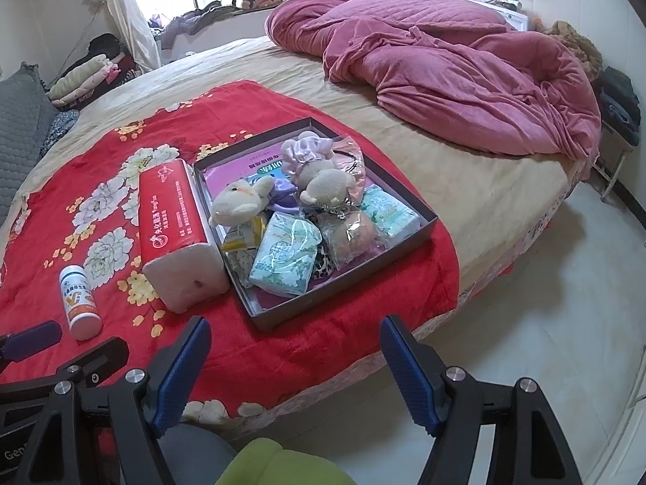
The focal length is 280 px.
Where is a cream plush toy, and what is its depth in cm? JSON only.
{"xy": [241, 200], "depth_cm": 24.5}
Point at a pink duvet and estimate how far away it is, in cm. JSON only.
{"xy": [442, 62], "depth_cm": 38.6}
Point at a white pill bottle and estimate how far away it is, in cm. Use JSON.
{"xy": [79, 307], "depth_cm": 26.0}
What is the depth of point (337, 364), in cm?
27.1
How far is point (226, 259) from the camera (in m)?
0.301
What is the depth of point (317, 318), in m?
0.262
